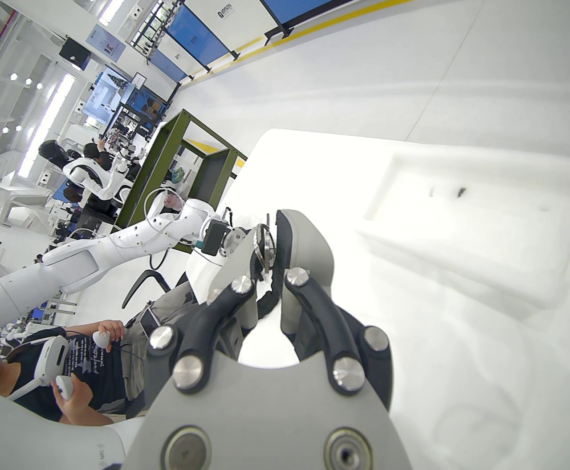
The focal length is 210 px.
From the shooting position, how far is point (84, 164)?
70.83 inches

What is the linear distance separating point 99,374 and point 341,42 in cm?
250.4

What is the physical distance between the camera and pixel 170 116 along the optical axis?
444.3 cm

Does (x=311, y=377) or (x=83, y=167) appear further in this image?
(x=83, y=167)

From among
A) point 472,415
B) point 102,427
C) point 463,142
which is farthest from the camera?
point 463,142

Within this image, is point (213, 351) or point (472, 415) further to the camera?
point (472, 415)

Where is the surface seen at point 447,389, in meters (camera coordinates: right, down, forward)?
(0.210, 0.201, 0.239)

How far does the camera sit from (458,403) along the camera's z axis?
0.742 feet

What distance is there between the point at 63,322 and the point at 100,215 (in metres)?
2.39

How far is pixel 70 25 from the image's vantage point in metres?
3.34

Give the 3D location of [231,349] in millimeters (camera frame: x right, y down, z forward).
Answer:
(-18, 49, 83)

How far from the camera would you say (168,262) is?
220.8 cm

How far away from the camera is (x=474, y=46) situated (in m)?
0.95

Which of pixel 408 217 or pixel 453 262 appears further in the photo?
pixel 408 217

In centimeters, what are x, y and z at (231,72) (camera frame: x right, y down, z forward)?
(-67.6, -228.4, 309.4)

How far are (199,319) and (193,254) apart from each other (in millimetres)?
752

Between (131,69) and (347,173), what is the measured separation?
229.66 inches

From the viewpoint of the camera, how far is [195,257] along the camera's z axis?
0.75 metres

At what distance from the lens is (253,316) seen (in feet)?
0.30

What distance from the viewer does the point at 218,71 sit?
11.490 ft

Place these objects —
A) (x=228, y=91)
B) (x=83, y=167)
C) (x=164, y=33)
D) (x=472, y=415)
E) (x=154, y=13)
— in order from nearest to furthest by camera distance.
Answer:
(x=472, y=415) < (x=83, y=167) < (x=228, y=91) < (x=154, y=13) < (x=164, y=33)

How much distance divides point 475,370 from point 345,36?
7.386 ft

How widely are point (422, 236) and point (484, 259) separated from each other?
3.09 inches
